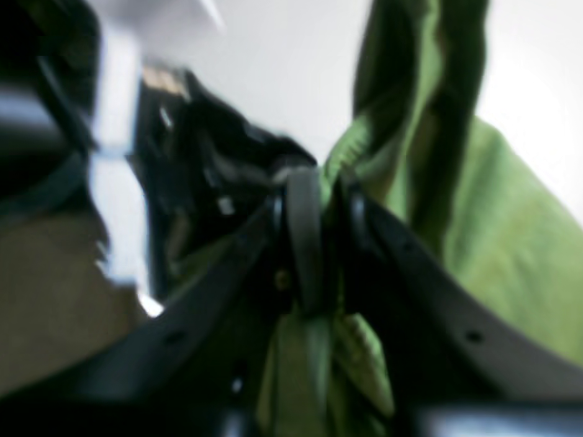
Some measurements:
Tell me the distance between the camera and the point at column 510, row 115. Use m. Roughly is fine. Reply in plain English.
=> Roughly 0.20 meters.
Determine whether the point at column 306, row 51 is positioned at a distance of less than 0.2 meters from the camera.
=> nope
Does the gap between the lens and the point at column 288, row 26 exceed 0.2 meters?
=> yep
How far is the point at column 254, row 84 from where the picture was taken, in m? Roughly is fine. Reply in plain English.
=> About 0.24 meters from the camera.
